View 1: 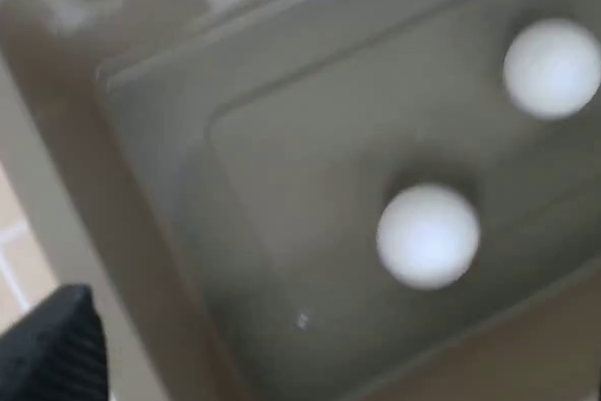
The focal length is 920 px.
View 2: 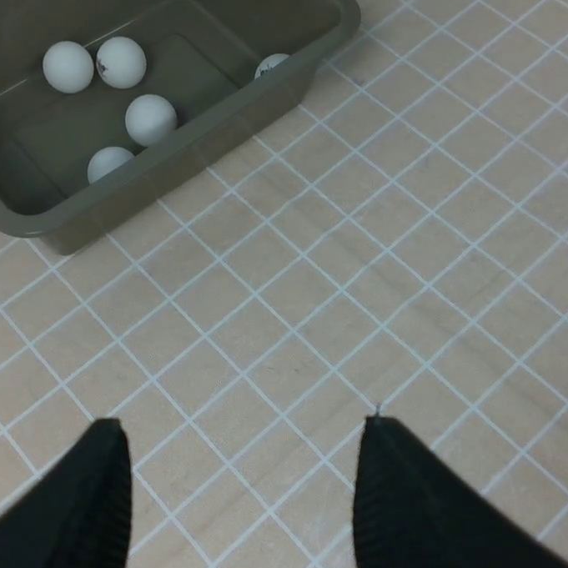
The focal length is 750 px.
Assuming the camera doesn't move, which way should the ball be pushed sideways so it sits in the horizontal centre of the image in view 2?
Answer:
Right
